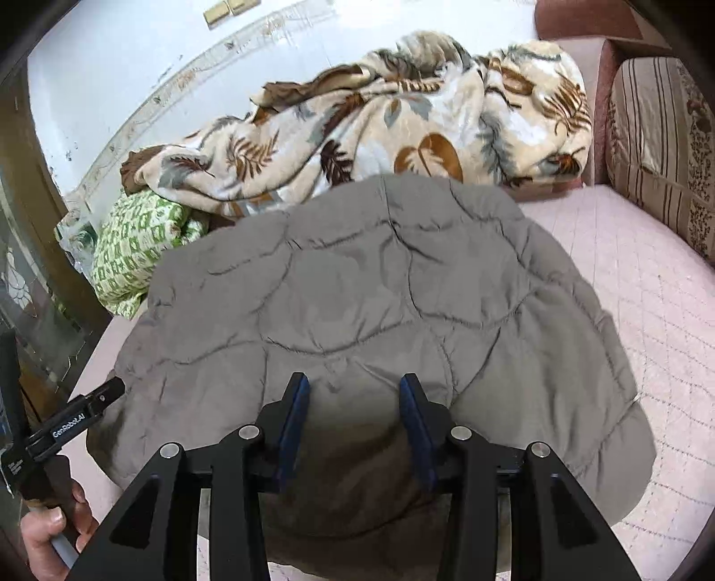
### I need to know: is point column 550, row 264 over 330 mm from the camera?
no

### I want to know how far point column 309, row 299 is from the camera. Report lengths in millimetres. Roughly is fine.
171

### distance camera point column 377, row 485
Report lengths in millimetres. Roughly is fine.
96

